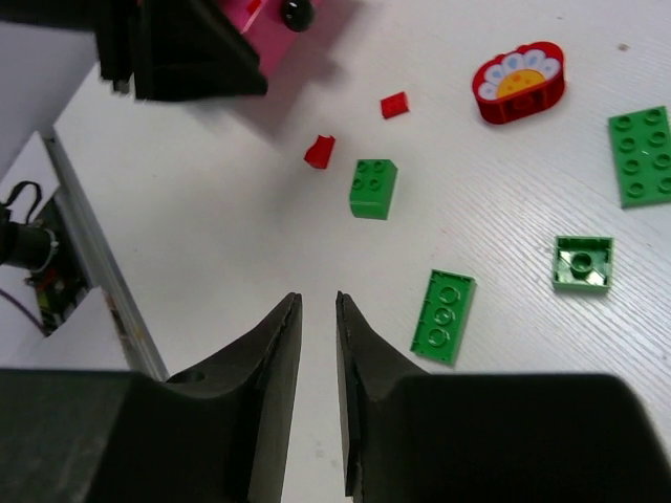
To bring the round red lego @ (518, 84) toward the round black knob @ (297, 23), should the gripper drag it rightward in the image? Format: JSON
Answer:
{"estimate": "no"}
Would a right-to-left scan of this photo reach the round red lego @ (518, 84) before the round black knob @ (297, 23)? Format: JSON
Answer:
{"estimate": "yes"}
